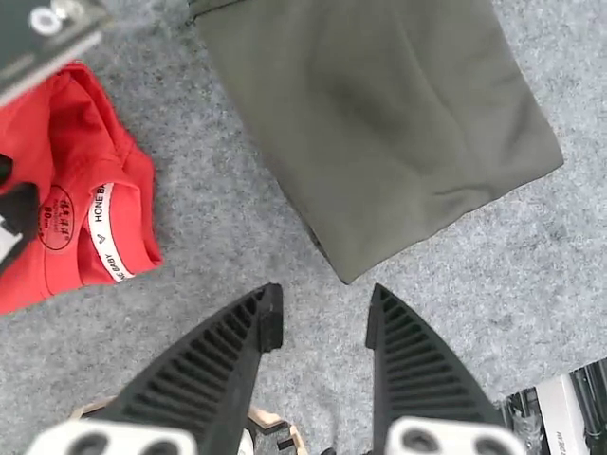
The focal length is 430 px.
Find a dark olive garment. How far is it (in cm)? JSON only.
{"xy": [391, 113], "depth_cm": 23.8}
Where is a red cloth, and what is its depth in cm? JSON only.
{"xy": [64, 137], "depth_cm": 21.7}
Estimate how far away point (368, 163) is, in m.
0.247
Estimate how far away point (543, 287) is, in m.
0.296
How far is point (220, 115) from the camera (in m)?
0.246
